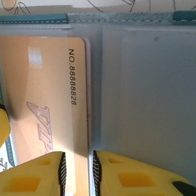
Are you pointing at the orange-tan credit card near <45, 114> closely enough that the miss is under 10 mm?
no
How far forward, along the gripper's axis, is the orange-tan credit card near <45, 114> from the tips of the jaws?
1.6 cm
